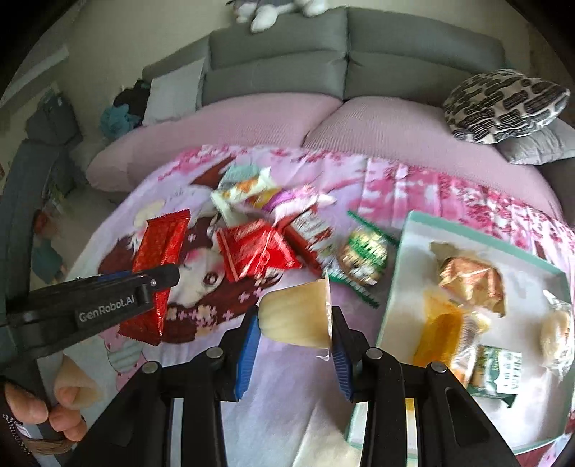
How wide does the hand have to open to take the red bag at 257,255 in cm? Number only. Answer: 6.4
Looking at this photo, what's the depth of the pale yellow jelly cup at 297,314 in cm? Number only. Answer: 10.4
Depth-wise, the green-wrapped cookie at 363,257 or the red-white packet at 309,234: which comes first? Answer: green-wrapped cookie
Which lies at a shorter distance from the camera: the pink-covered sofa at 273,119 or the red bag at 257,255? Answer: red bag
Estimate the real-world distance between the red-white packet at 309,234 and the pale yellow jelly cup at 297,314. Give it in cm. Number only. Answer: 13.2
